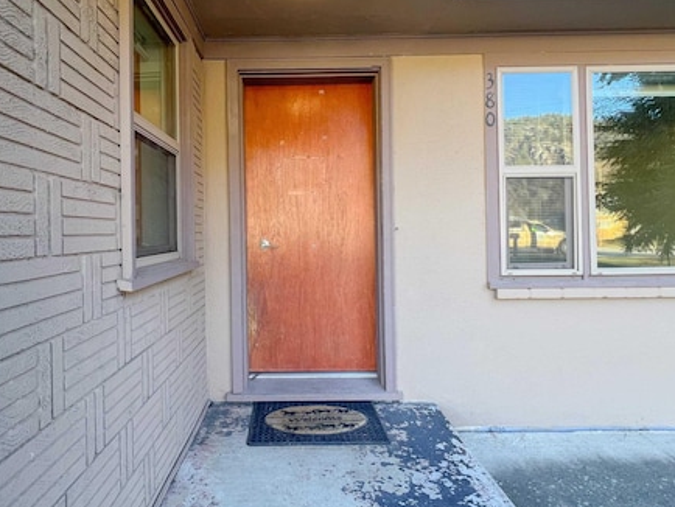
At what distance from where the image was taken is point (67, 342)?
44.0 inches

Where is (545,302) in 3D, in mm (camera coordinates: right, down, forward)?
(1251, 292, 2905)

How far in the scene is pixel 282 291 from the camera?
300 centimetres

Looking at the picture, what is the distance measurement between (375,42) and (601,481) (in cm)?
268

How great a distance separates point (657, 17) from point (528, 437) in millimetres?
2562

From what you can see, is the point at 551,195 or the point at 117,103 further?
the point at 551,195

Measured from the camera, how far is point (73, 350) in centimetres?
115

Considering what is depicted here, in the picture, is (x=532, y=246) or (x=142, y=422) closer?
(x=142, y=422)

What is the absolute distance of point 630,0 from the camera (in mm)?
2492

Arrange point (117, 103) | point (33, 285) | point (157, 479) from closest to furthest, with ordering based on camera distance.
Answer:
point (33, 285)
point (117, 103)
point (157, 479)

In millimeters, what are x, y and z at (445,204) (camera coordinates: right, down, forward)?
(659, -313, 2868)

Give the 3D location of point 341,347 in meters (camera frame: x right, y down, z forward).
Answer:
(0.01, 0.63, 3.05)

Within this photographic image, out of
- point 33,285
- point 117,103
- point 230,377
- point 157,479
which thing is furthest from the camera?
point 230,377

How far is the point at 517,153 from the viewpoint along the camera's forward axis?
9.48 feet

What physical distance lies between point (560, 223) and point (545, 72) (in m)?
0.94

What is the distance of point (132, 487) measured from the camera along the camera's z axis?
1.53 m

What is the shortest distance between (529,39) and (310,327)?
7.49ft

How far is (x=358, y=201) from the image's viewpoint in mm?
3010

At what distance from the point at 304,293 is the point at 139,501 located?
1.63 m

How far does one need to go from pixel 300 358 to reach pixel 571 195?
2007 millimetres

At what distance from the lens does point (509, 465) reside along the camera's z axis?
2.53 metres

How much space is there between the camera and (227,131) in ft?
9.01

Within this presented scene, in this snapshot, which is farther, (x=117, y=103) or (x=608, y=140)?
(x=608, y=140)
